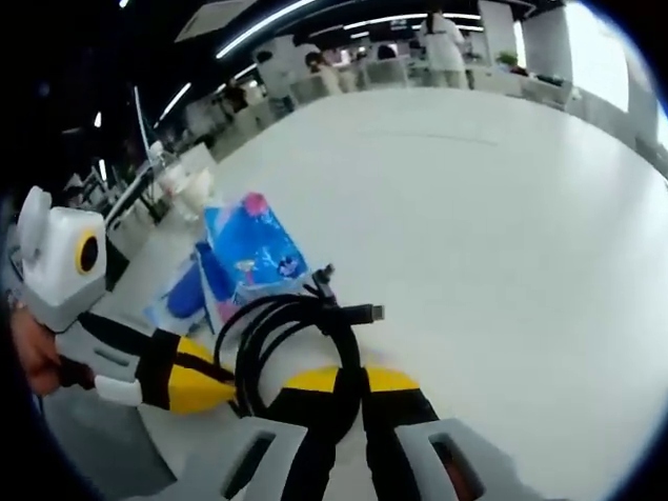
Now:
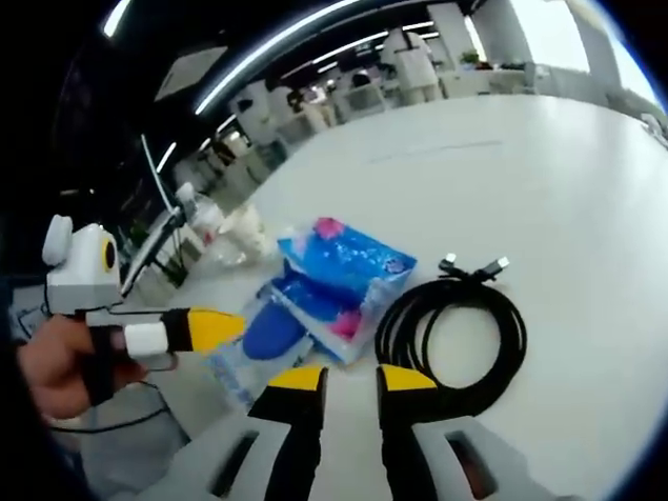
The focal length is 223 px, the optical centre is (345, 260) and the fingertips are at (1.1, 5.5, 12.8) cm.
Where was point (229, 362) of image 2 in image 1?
[156, 315]
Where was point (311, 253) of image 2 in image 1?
[229, 229]
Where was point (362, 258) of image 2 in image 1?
[262, 249]
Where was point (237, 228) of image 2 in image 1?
[188, 191]
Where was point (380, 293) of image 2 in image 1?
[249, 293]
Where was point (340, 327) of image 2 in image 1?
[223, 309]
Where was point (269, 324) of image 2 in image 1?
[188, 286]
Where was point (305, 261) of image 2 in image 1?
[219, 237]
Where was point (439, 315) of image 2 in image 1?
[300, 328]
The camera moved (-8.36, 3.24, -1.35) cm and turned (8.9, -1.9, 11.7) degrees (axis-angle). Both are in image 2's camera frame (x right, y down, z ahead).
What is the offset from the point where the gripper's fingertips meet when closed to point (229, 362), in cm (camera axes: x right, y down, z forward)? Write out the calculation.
Match in image 1: (156, 315)
Lens distortion: too large to triangulate
Estimated depth ≈ 20.3 cm
Right of the camera ≈ -12.8 cm
Down from the camera ≈ 11.3 cm
Offset = (right, down, depth) - fingertips = (-12.8, 11.3, 20.3) - (1.1, 5.5, 12.8) = (-13.9, 5.8, 7.5) cm
Between the fingers? no
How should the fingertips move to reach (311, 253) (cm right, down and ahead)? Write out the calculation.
Match in image 1: (229, 229)
Lens distortion: too large to triangulate
Estimated depth ≈ 22.1 cm
Right of the camera = (x - centre x) * depth / focal length = (311 - 345) * 22.1 / 223 = -3.4 cm
Down from the camera = (y - centre y) * depth / focal length = (253 - 260) * 22.1 / 223 = -0.7 cm
Offset = (right, down, depth) - fingertips = (-3.4, -0.7, 22.1) - (1.1, 5.5, 12.8) = (-4.5, -6.2, 9.3) cm
Between the fingers? no
